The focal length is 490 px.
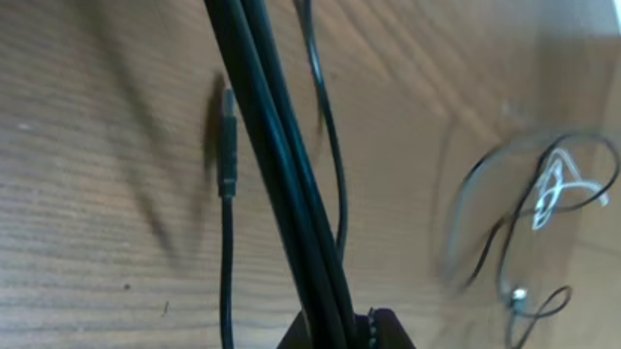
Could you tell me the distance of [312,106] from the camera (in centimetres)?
26.0

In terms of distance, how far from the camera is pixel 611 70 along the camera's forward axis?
857 mm

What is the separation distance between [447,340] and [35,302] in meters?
0.404

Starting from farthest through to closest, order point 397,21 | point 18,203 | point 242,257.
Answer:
point 397,21 → point 242,257 → point 18,203

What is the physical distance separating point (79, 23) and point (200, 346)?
0.151 metres

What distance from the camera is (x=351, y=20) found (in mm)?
270

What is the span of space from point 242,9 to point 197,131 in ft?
0.464

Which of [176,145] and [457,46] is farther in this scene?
[457,46]

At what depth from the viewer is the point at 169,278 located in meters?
0.214

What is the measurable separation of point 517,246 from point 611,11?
0.472 meters

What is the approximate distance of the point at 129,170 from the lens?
0.189 meters

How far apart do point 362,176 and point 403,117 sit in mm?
58

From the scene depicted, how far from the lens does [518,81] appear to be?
49.6 centimetres

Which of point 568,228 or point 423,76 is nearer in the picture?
point 423,76

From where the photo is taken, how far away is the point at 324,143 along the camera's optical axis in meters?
0.274

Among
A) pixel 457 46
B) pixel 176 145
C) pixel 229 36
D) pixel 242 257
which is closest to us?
pixel 229 36

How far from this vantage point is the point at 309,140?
0.264 meters

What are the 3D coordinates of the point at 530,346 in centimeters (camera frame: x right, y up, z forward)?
(36.1, -28.3, 77.1)

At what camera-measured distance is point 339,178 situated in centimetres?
28.9

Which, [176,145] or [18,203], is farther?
[176,145]

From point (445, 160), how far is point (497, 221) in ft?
0.583

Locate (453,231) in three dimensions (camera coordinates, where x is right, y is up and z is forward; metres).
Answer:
(0.131, -0.053, 0.438)

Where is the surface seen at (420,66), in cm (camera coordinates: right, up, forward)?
(7.8, 7.7, 33.7)
